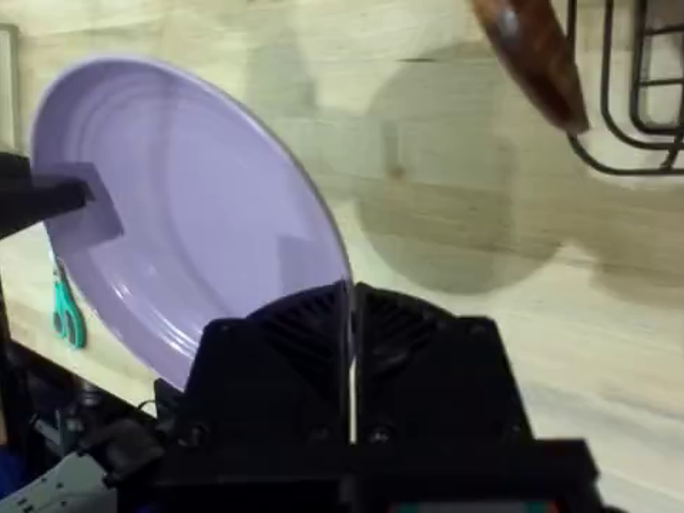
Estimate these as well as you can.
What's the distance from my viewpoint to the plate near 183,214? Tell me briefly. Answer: Looks like 23.4 cm.
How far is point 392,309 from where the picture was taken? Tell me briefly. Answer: Estimated at 16.9 cm.
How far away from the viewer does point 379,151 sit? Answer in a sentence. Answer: I'd estimate 42.6 cm.
